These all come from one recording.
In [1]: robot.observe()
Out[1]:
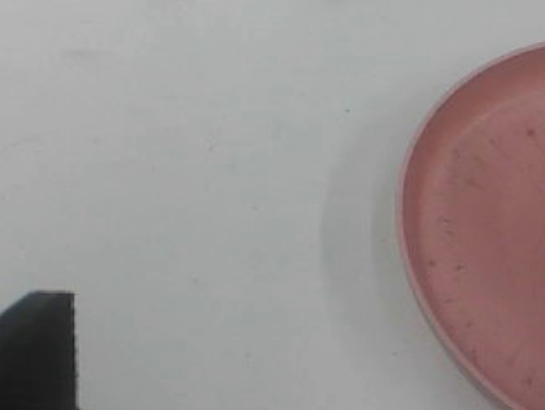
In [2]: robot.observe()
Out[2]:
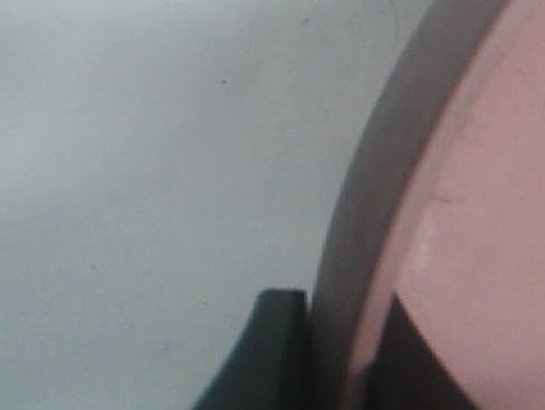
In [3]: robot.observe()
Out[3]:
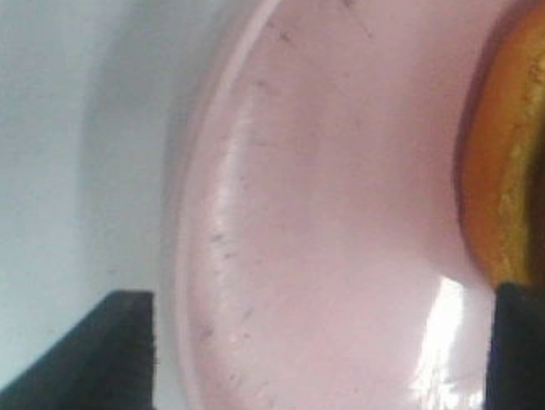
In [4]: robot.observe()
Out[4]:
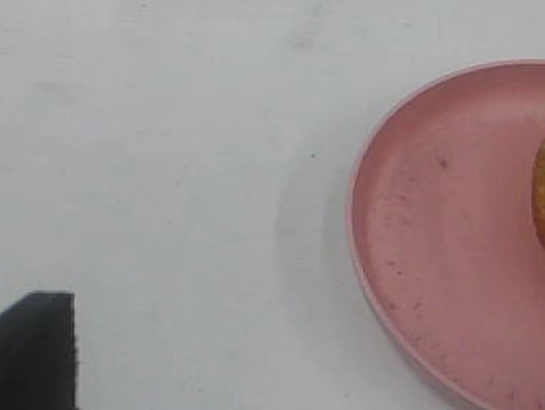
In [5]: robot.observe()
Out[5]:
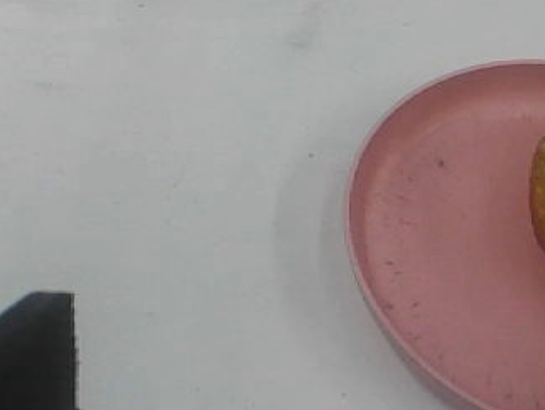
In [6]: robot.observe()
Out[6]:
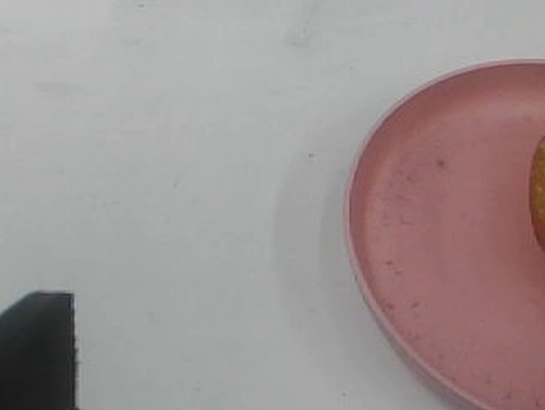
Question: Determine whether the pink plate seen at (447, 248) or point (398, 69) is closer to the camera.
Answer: That's the pink plate seen at (447, 248).

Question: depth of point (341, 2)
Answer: The camera is 0.520 m from point (341, 2).

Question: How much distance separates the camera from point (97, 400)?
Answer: The camera is 0.375 m from point (97, 400).

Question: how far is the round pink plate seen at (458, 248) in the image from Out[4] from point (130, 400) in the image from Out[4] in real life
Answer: Roughly 0.166 m in a straight line.

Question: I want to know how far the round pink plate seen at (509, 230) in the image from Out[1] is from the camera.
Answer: Approximately 0.386 m.

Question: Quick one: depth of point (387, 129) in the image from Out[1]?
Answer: That's 0.428 m.

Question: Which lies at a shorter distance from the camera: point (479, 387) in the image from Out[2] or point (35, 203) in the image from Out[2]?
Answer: Point (479, 387) in the image from Out[2] is in front.

